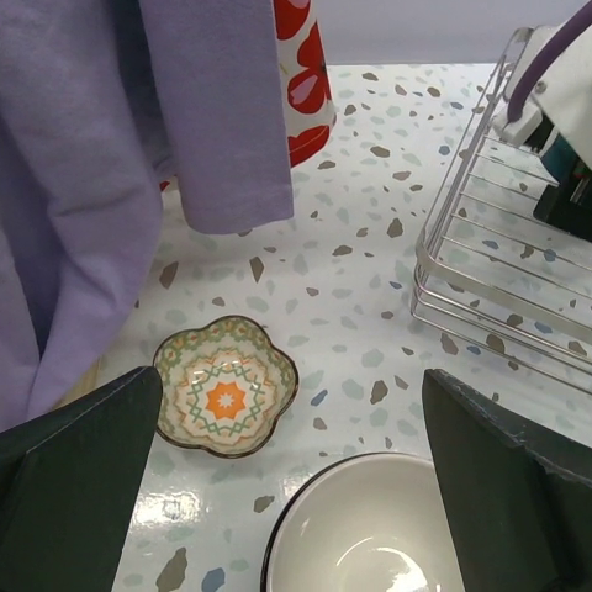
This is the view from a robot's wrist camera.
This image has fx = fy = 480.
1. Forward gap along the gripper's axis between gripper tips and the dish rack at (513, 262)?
The fingertips would draw level with the dish rack after a forward move of 241 mm.
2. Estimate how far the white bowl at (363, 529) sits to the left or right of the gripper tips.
Taken left-right from the claw, the white bowl is located 33 mm to the right.
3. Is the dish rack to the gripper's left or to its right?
The dish rack is positioned to the gripper's right.
